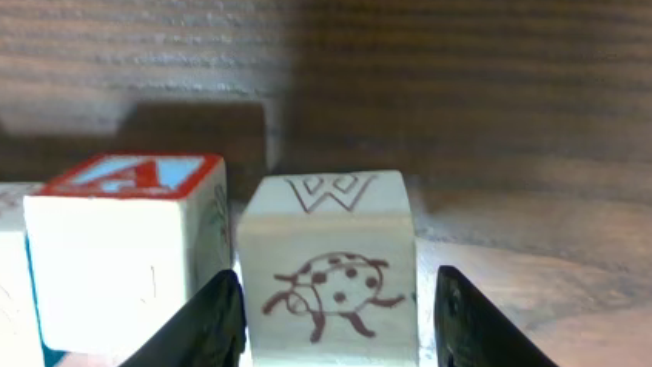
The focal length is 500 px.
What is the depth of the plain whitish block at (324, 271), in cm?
8.6
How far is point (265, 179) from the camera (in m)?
0.109
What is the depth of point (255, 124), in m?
0.112
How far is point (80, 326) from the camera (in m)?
0.091
